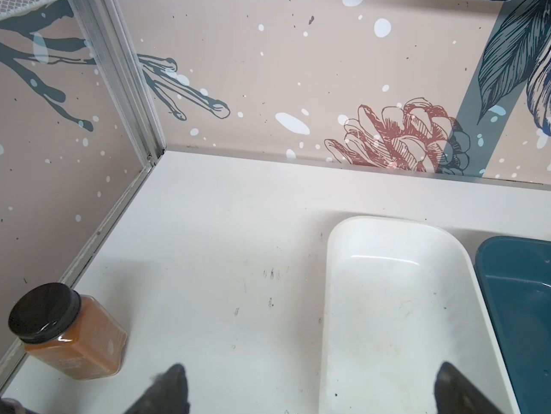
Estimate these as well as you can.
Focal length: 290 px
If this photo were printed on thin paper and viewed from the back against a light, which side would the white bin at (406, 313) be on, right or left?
left

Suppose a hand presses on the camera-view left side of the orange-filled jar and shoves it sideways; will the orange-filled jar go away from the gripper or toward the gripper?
toward the gripper

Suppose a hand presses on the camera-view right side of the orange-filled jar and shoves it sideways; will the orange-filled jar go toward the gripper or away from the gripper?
away from the gripper

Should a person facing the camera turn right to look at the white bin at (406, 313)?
no

